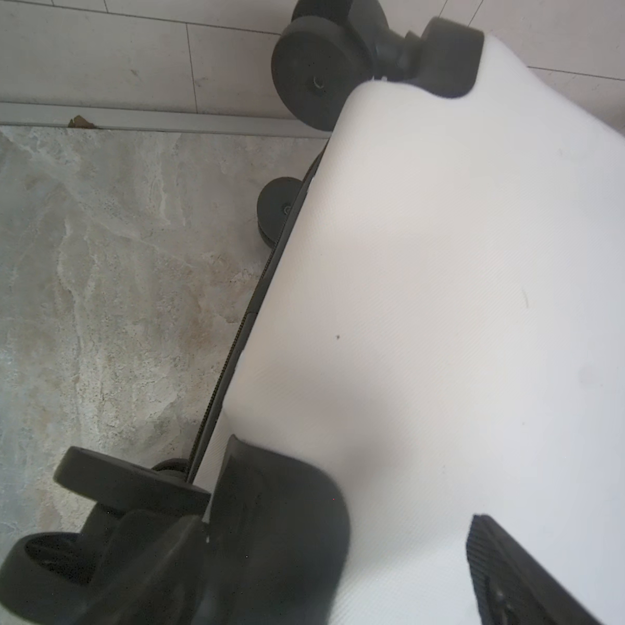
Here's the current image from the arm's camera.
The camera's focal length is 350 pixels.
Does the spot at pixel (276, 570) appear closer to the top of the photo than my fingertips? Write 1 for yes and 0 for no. 0
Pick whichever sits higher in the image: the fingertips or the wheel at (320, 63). the wheel at (320, 63)
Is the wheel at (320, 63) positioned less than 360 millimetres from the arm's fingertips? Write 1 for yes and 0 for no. 1
